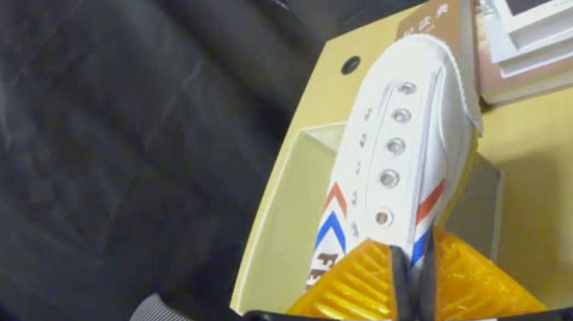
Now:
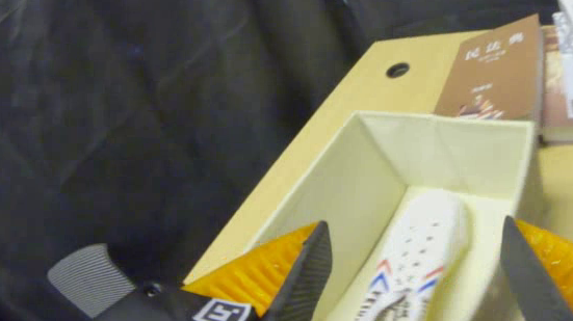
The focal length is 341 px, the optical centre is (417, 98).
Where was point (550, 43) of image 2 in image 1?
[476, 4]
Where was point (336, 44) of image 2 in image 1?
[292, 53]
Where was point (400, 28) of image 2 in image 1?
[348, 20]
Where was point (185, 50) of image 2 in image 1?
[157, 101]
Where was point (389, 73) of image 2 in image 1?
[344, 69]
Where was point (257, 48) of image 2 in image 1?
[220, 79]
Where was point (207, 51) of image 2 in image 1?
[177, 95]
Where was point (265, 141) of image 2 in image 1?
[259, 161]
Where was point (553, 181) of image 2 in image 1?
[506, 142]
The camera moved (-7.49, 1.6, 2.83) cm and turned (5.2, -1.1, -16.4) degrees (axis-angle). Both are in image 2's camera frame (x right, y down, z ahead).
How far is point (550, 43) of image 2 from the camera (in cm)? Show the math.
Match in image 1: (476, 4)
Lens distortion: too large to triangulate
Estimated depth ≈ 55.7 cm
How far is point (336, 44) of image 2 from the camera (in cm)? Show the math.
Match in image 1: (292, 53)
Lens distortion: too large to triangulate
Estimated depth ≈ 98.2 cm
